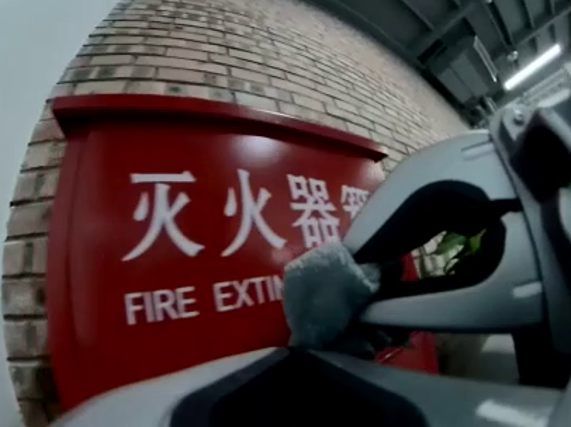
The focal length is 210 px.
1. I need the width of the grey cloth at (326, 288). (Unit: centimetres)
4.1 centimetres
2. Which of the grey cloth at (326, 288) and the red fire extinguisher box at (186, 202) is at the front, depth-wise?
the grey cloth
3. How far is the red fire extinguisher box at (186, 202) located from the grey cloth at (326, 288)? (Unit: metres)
0.105 metres
